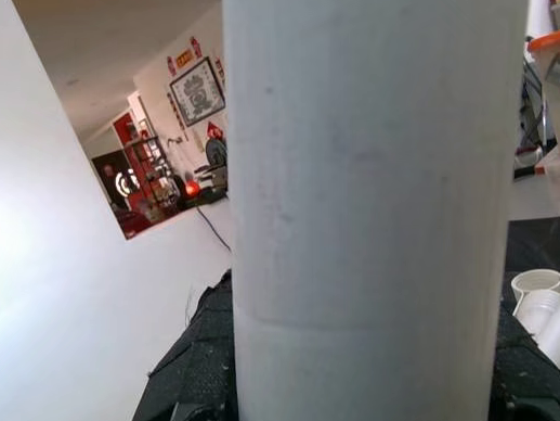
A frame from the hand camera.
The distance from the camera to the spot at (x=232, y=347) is 0.07 m.
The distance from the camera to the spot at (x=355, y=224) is 0.05 m.
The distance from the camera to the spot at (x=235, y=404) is 0.06 m.
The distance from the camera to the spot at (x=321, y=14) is 0.05 m.
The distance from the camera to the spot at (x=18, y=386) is 0.82 m.
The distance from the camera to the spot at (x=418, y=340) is 0.05 m.
